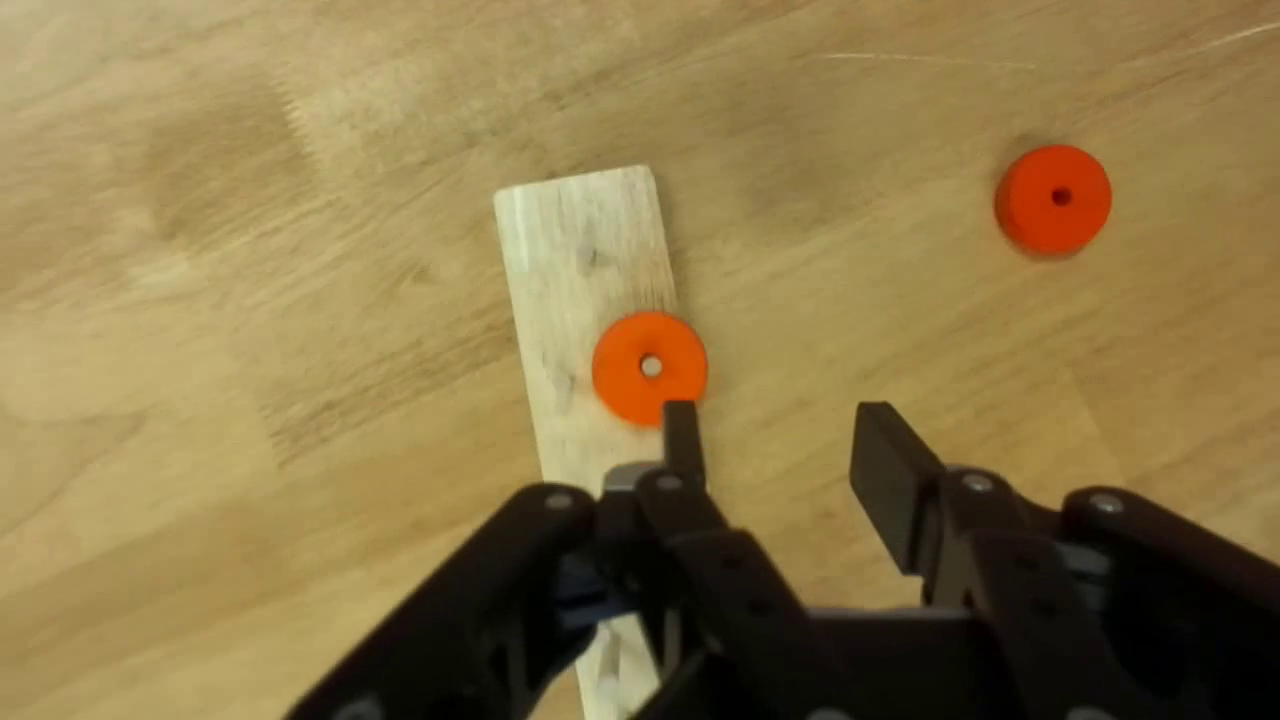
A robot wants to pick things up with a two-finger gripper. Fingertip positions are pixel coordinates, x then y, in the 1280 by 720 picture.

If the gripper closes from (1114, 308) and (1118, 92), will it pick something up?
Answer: No

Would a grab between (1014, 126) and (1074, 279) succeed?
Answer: Yes

